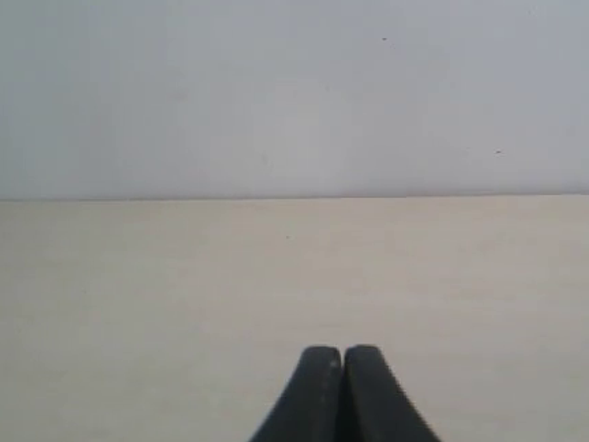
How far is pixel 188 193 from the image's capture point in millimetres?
787

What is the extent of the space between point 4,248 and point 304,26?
0.42 metres

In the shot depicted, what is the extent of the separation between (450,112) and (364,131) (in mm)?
88

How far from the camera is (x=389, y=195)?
2.310ft

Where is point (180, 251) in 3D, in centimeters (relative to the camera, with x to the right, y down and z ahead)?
(-11.5, 3.1, 69.2)

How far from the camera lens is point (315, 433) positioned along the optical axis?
0.09m

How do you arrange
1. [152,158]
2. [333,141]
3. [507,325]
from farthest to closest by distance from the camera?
[152,158], [333,141], [507,325]

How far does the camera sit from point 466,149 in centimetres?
64.2

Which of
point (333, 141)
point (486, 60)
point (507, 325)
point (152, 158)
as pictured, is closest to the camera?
point (507, 325)

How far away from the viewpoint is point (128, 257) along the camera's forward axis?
707 millimetres

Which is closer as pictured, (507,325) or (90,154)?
(507,325)

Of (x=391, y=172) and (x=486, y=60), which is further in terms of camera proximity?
(x=391, y=172)

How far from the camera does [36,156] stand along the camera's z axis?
82.8 centimetres

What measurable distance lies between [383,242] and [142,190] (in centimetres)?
32.5

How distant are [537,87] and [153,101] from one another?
0.39 m

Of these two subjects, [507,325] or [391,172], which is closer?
[507,325]

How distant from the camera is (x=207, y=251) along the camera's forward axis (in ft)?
2.23

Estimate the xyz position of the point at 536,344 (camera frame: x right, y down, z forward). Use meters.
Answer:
(0.173, 0.088, 0.473)

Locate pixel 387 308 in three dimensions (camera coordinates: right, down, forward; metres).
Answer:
(0.076, 0.071, 0.542)

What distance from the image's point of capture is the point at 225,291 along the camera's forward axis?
617 millimetres

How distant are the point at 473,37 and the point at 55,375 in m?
0.45

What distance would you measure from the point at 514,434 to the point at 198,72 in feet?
1.49

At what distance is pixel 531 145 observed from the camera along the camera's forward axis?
61.8cm
